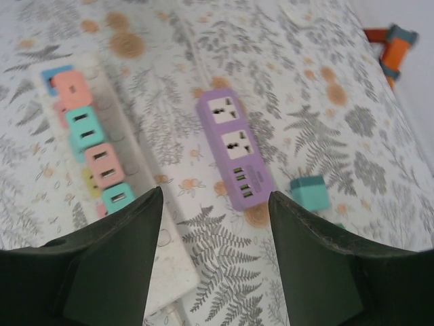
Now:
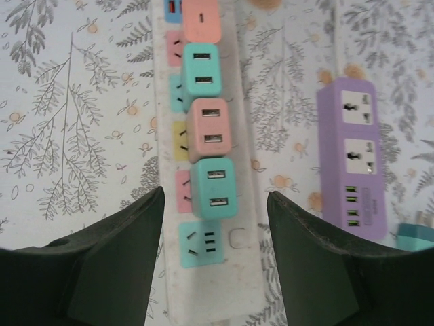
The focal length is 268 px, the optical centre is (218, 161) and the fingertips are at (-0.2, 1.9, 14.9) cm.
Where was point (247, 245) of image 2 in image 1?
[170, 240]
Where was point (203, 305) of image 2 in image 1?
[150, 297]
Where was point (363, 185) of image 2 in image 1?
[246, 164]
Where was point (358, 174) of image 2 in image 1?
[240, 158]
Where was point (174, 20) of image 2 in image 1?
[57, 92]
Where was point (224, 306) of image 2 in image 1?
[168, 292]
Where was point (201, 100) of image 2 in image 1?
[90, 149]
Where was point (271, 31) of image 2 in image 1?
[144, 73]
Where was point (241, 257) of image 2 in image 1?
[168, 251]
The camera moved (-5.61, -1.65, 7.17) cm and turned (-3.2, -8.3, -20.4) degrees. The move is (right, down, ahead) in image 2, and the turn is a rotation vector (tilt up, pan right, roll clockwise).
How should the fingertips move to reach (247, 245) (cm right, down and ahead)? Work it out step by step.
In image 1: (170, 240)
Lens distortion: small
Without the rotation = (170, 240) rotated by (3.2, 8.3, 20.4) degrees = (188, 209)
Disparity in x = 188 - 247 = -59 px
Pixels from centre = 188 - 218 = -30 px
Depth = (focal length × move right - pixels from centre × move ahead) / disparity = (268 × (-5.61) - (-30) × 7.17) / (-59) = (-1503.48 - (-215.1)) / (-59) = -1288.38 / (-59) = 21.8 cm
Right of the camera = (x - centre x) × depth / focal length = (247 - 218) × 21.8 / 268 = 2.4 cm
Down from the camera = (y - centre y) × depth / focal length = (245 - 161) × 21.8 / 268 = 6.8 cm
From the fingertips = (right, down, depth) - fingertips = (2.4, 6.8, 21.8) - (-0.2, 1.9, 14.9) = (2.6, 4.9, 6.9) cm
Between the fingers? no
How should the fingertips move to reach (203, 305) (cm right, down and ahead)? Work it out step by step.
In image 1: (150, 297)
Lens distortion: small
Without the rotation = (150, 297) rotated by (3.2, 8.3, 20.4) degrees = (153, 251)
Disparity in y = 251 - 305 = -54 px
Pixels from centre = 251 - 161 = 90 px
Depth = (focal length × move down - pixels from centre × move ahead) / disparity = (268 × (-1.65) - 90 × 7.17) / (-54) = (-442.2 - 645.3) / (-54) = -1087.5 / (-54) = 20.1 cm
Right of the camera = (x - centre x) × depth / focal length = (203 - 218) × 20.1 / 268 = -1.1 cm
Down from the camera = (y - centre y) × depth / focal length = (305 - 161) × 20.1 / 268 = 10.8 cm
From the fingertips = (right, down, depth) - fingertips = (-1.1, 10.8, 20.1) - (-0.2, 1.9, 14.9) = (-0.9, 8.9, 5.2) cm
Between the fingers? no
